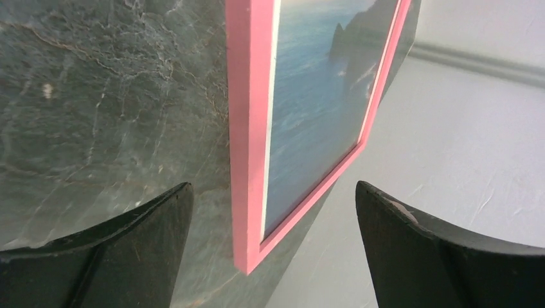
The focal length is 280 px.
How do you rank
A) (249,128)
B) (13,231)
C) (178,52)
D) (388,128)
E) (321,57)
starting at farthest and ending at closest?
(388,128) → (321,57) → (249,128) → (178,52) → (13,231)

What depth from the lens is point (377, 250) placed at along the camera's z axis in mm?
116

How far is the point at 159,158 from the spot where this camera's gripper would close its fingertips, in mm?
71

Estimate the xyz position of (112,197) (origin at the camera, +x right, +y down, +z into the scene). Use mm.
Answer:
(-88, 23, 148)

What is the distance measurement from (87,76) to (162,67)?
36 mm

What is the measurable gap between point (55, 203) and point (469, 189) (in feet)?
1.93

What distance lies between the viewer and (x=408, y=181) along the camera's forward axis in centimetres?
53.5

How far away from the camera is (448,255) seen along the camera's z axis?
6.9 centimetres

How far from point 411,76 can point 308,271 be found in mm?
476

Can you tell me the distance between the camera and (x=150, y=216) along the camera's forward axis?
98mm

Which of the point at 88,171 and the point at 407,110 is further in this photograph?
the point at 407,110

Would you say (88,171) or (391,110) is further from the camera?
(391,110)

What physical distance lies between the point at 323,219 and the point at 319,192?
17.0 cm

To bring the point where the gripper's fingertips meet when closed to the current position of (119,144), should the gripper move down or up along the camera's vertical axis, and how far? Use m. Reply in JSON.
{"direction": "up", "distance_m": 0.024}

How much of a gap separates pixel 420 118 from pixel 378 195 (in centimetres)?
53.3

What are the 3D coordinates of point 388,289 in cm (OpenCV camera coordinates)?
(4.3, 5.2, 10.6)

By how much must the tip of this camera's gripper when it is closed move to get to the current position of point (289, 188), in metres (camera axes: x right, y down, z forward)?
(0.016, 0.020, 0.169)

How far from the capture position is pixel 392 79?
607 mm

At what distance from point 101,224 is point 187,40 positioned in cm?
10.1

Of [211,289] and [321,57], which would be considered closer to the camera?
[321,57]

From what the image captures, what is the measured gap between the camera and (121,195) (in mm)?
152

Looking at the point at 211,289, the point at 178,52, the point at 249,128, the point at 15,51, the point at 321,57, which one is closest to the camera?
the point at 15,51

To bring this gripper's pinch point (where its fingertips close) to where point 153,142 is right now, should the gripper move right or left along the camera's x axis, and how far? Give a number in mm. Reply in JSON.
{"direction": "left", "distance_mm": 67}

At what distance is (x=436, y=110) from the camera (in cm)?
57.3

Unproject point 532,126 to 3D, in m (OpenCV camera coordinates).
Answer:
(0.475, -0.054, 0.512)

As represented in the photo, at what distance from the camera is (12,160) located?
0.347ft

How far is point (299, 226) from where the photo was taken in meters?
0.46
